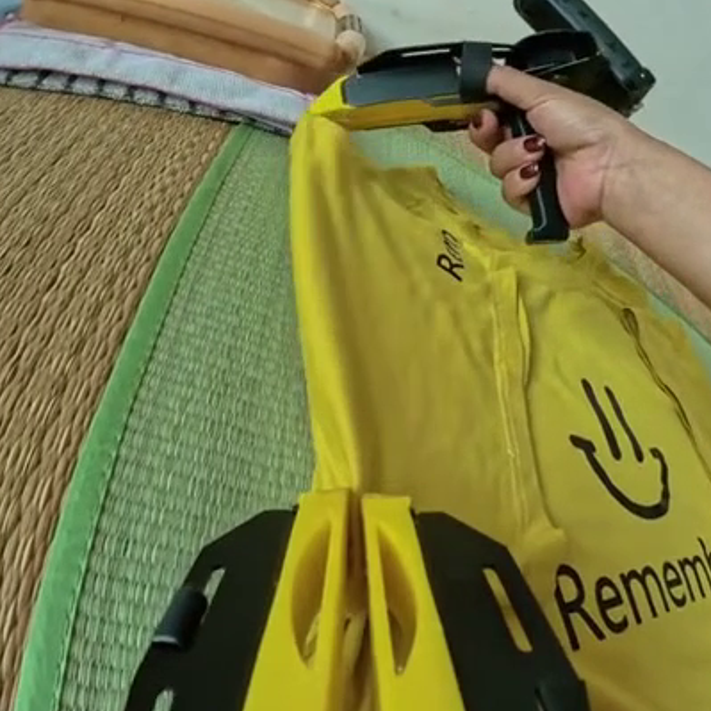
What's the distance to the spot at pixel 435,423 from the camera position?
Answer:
About 19.2 inches
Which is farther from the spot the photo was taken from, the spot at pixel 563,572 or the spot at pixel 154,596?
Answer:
The spot at pixel 563,572
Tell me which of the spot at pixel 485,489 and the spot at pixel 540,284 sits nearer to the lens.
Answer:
The spot at pixel 485,489
